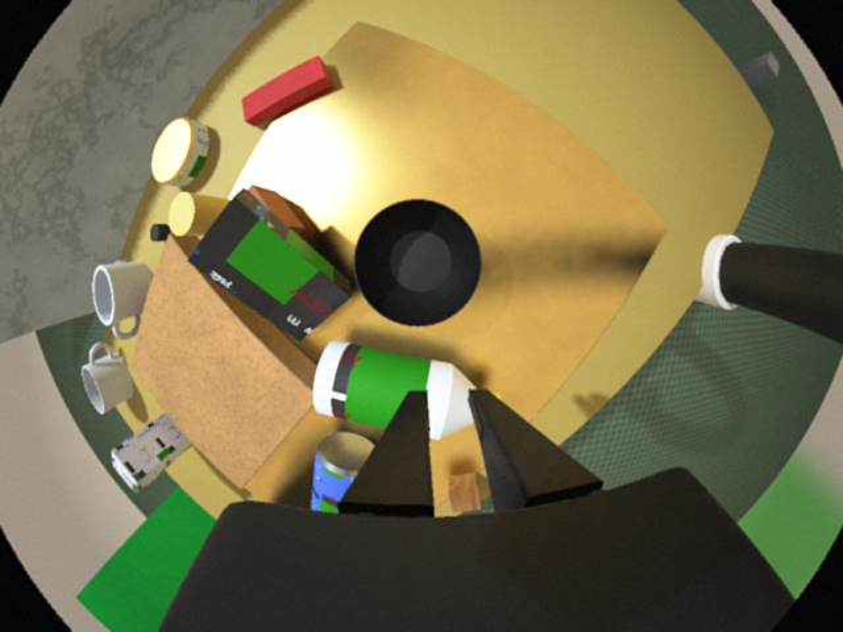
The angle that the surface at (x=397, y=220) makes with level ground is 57°.
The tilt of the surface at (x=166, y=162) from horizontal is 0°.
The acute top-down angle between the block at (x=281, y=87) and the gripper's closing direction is 18°.
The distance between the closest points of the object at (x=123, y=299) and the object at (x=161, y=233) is 5.3 centimetres.
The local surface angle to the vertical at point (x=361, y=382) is 58°.
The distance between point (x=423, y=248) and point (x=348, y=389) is 13.0 centimetres.
